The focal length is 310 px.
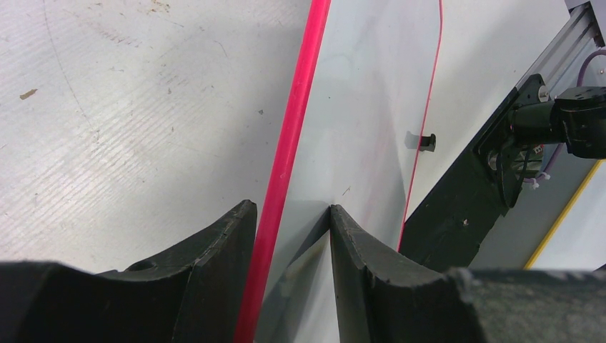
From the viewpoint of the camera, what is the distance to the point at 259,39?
0.308m

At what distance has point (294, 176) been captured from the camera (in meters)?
0.124

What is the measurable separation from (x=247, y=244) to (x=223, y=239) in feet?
0.092

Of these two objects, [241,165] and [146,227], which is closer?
[146,227]

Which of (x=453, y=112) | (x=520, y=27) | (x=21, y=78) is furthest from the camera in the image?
(x=520, y=27)

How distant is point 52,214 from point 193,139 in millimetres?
123

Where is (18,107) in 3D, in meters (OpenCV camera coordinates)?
(-0.213, -0.051, 0.231)

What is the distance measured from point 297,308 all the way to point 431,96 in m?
0.358

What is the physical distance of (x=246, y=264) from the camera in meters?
0.119

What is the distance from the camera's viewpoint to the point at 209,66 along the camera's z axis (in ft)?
0.943

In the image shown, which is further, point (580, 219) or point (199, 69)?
point (580, 219)

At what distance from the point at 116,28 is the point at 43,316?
29.1 cm

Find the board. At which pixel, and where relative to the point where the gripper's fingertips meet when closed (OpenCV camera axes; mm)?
(364, 108), offset (41, -55, 24)

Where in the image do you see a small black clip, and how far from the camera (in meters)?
(427, 141), 0.375 meters

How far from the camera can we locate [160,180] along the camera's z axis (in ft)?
0.895

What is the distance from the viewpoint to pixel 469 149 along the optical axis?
1.446 ft

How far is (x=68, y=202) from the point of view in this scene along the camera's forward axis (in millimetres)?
245

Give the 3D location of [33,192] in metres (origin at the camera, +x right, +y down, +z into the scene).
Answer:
(-0.206, 0.013, 0.236)

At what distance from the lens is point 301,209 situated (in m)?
0.131
